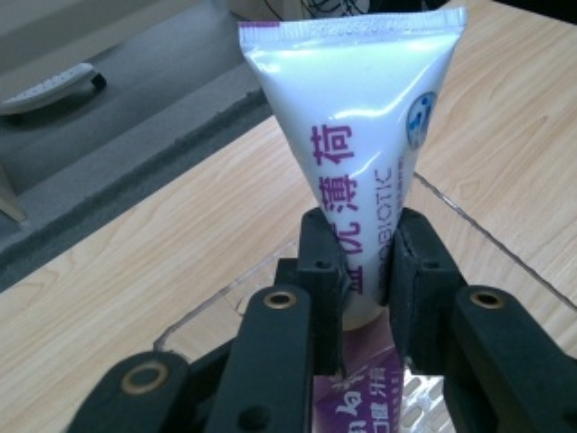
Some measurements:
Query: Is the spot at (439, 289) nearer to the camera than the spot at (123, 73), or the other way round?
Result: the spot at (439, 289)
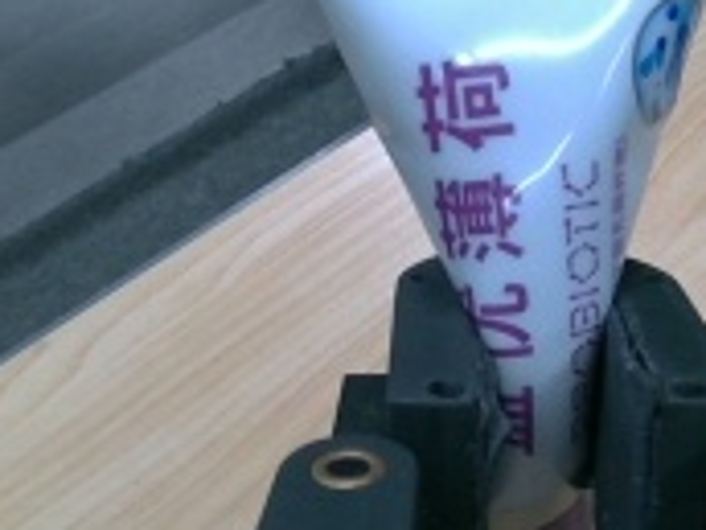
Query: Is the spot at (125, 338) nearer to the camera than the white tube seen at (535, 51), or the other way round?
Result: the white tube seen at (535, 51)
